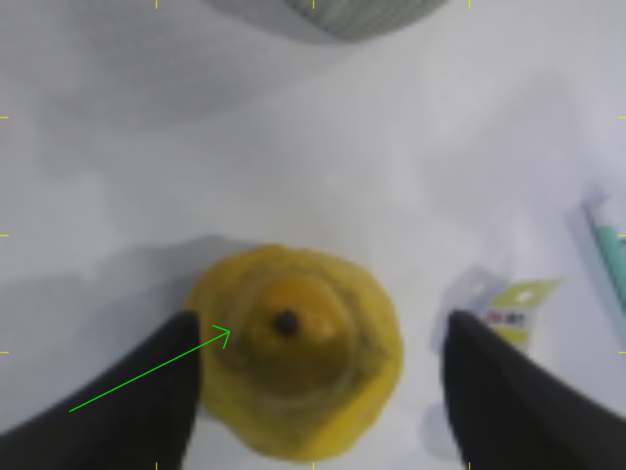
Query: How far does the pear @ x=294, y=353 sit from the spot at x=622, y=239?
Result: 196 millimetres.
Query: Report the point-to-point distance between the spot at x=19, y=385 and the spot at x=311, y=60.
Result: 168 millimetres.
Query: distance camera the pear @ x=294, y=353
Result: 112 millimetres.
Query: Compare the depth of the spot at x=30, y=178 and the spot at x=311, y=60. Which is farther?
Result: The spot at x=311, y=60.
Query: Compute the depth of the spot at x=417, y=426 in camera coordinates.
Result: 203 millimetres.
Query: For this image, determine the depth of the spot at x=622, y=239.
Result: 233 millimetres.
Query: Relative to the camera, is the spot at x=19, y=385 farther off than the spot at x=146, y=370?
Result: Yes.
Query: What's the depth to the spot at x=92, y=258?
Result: 177 millimetres.
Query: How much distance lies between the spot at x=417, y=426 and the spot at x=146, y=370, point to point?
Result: 149 millimetres.
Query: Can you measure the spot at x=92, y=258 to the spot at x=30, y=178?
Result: 36 millimetres.
